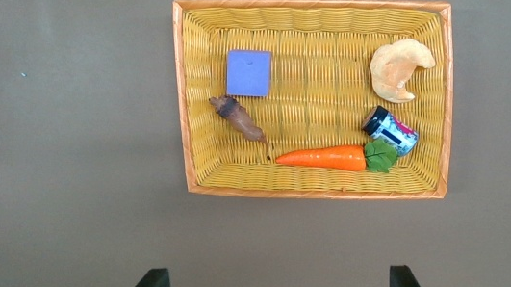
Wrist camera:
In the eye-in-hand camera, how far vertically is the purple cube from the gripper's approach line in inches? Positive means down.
-4.2
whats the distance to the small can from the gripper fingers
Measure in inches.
16.7
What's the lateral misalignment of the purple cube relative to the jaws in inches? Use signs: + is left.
+2.7
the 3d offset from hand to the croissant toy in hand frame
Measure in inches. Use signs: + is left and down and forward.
[-5.9, -4.6, +15.3]
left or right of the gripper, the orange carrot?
right
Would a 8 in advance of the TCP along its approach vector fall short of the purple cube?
Yes
